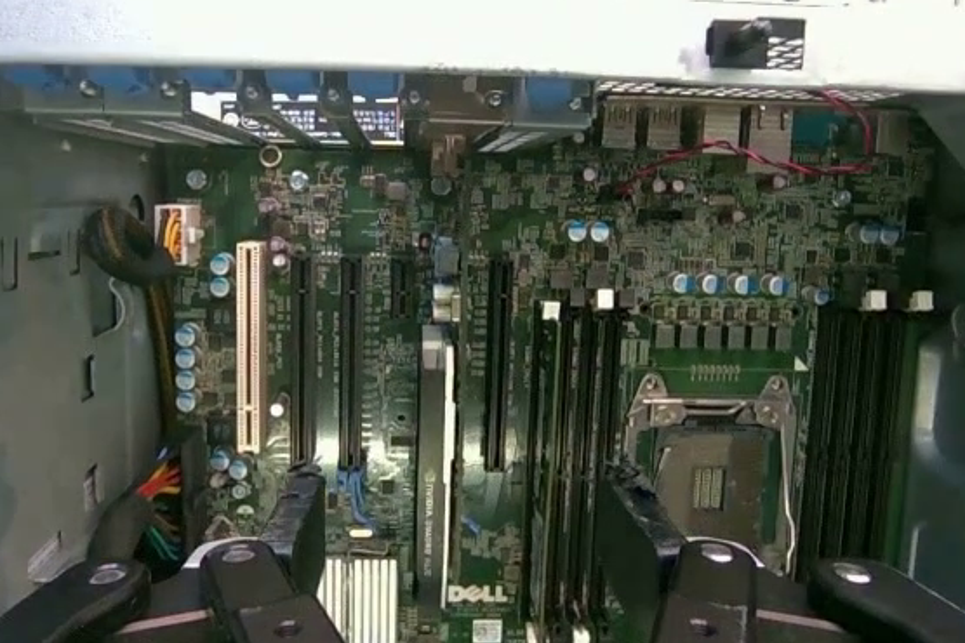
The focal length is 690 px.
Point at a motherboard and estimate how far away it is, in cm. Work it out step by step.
Location: (475, 332)
Edge pixels: (177, 376), (900, 395)
Apparent size = sqrt((900 - 177)**2 + (395 - 376)**2) = 723 px
Actual size ~ 31.1 cm
Distance from the camera = focal length * actual size / apparent size = 690 * 31.1 / 723 = 29.7 cm
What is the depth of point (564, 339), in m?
0.287
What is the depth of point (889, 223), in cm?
29.1
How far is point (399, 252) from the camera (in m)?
0.286
